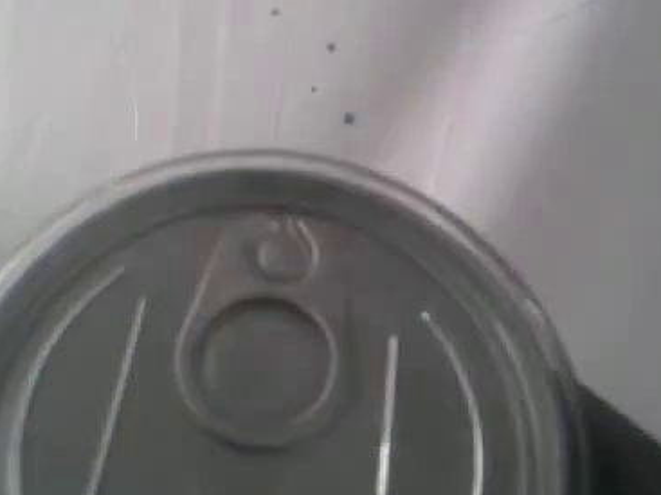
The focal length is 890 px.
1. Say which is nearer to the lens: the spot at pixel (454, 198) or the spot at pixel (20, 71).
The spot at pixel (454, 198) is closest.
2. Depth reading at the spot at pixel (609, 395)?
About 72.9 cm from the camera.
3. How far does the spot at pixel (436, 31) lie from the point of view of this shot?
Depth: 68.8 cm.
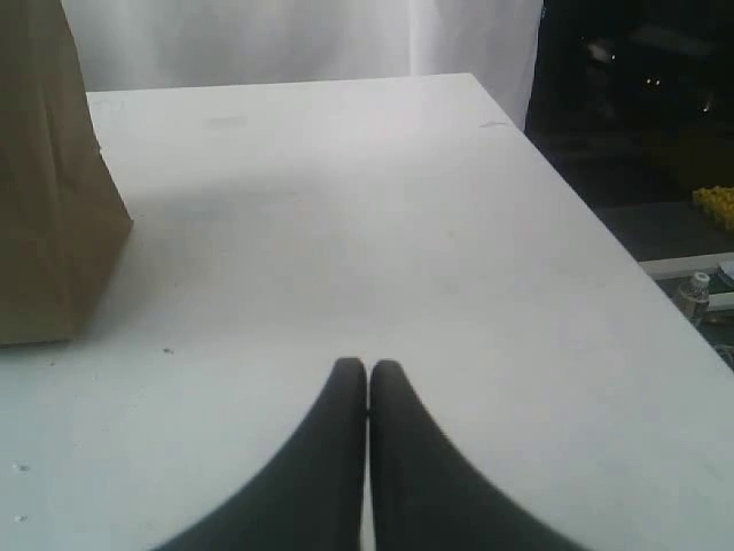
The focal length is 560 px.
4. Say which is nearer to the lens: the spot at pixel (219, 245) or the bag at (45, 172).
The bag at (45, 172) is closest.
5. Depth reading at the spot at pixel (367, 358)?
About 34.0 cm from the camera.
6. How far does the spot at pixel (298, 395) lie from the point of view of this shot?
Depth: 31.9 cm.
